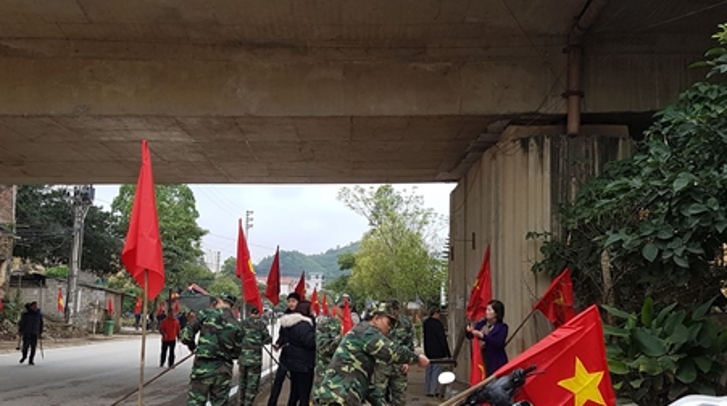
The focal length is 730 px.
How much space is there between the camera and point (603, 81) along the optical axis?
33.4ft

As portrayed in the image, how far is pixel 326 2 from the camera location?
9000 millimetres

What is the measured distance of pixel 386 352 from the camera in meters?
5.75

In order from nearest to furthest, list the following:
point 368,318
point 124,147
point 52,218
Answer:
point 368,318 < point 124,147 < point 52,218

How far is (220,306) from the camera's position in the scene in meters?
8.45

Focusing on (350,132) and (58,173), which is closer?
(350,132)

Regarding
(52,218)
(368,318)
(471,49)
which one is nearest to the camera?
(368,318)

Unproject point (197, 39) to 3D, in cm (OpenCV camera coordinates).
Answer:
(-230, -227, 1009)

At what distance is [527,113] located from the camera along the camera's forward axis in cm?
1029

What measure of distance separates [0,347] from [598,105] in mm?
26584

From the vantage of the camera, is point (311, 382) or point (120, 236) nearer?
point (311, 382)

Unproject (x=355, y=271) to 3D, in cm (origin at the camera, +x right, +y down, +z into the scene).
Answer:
(-58, 479, 5104)

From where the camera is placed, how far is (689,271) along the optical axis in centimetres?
720

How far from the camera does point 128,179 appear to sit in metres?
16.2

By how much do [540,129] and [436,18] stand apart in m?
2.27

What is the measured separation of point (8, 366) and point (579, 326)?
59.9 ft

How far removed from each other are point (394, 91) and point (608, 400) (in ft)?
19.2

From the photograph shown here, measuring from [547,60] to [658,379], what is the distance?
191 inches

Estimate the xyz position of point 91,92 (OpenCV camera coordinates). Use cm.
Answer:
(-385, -156, 1025)

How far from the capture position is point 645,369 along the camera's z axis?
711 centimetres

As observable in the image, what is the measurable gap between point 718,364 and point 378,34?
226 inches

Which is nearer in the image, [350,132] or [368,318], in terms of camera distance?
[368,318]

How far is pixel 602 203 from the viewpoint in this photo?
825 centimetres
